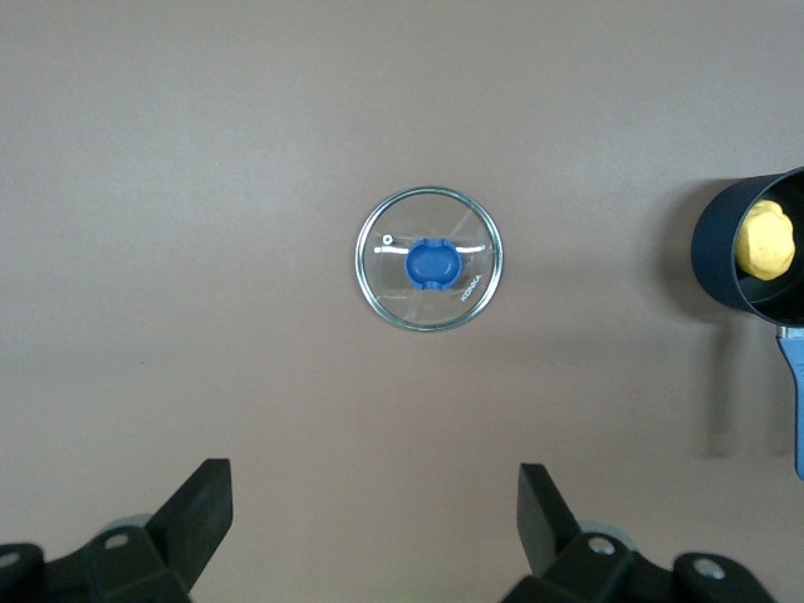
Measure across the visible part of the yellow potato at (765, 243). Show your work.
True size ≈ 8.4 cm
Edge pixels: (754, 275), (780, 206)
Size in the image = sqrt((780 - 754)^2 + (275 - 206)^2) = 74 px
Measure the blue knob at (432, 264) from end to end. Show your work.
True size ≈ 6.1 cm
Edge pixels: (405, 264), (461, 264)
Size in the image = 461 - 405 = 56 px
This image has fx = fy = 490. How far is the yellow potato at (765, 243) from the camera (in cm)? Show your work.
Distance from the camera = focal length * true size / size in the image = 490 * 8.4 / 74 = 55.6 cm
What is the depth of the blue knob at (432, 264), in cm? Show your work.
Distance from the camera = focal length * true size / size in the image = 490 * 6.1 / 56 = 53.4 cm
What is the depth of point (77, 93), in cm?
54.0
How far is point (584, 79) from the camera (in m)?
0.550
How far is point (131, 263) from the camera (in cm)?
57.2
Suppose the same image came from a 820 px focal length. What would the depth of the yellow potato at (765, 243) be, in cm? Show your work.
Distance from the camera = focal length * true size / size in the image = 820 * 8.4 / 74 = 93.1 cm
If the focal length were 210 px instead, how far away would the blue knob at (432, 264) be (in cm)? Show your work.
Distance from the camera = focal length * true size / size in the image = 210 * 6.1 / 56 = 22.9 cm
